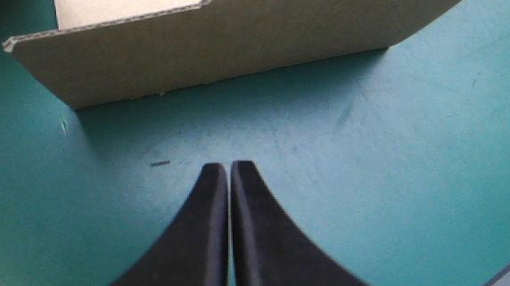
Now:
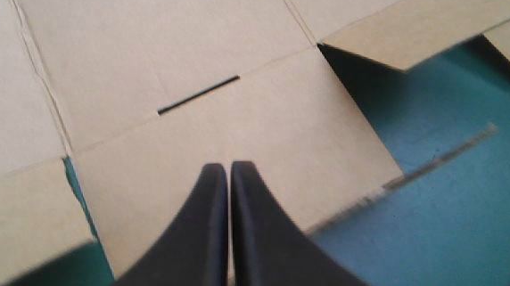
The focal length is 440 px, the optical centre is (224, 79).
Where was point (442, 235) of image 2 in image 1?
[482, 172]
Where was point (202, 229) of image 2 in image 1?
on the gripper
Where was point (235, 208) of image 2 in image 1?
on the gripper
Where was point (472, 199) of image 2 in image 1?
out of view
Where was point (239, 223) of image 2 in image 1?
on the gripper
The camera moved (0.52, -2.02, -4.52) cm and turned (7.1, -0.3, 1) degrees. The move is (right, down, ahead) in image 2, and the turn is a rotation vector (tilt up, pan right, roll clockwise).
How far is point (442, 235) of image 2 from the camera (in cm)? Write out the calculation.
Same point in image 1: (482, 172)
Lens distortion: small
Corrected for the turn = (482, 172) rotated by (-7.1, 0.3, -1) degrees = (496, 226)
Parallax in x = 496 - 442 = 54 px
Pixels from centre = 496 - 224 = 272 px
Depth = (focal length * move right - pixels from centre * move ahead) / parallax = (440 * 0.52 - 272 * (-4.52)) / 54 = (228.8 - (-1229.44)) / 54 = 1458.24 / 54 = 27.0 cm
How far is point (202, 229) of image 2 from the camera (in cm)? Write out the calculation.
Same point in image 1: it moves with the camera, so can't triangulate
Estimated depth ~ 8.3 cm
